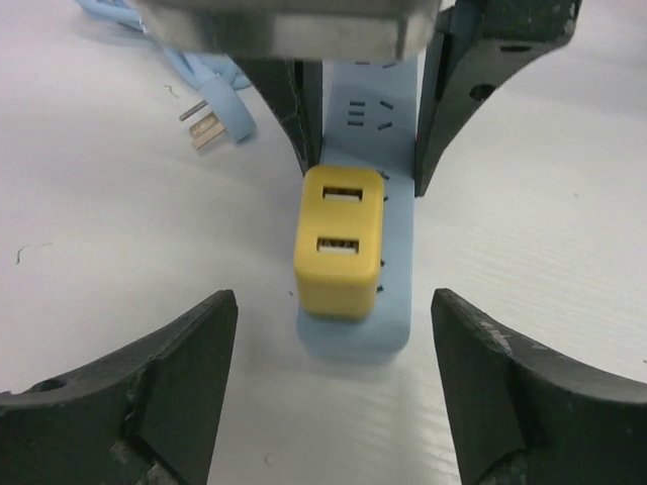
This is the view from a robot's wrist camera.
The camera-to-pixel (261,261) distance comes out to 21 centimeters.
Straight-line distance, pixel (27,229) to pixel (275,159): 13 centimeters.
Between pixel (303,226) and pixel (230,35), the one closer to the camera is pixel (230,35).
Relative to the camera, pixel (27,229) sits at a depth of 23 centimeters.
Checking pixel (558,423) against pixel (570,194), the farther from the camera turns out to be pixel (570,194).
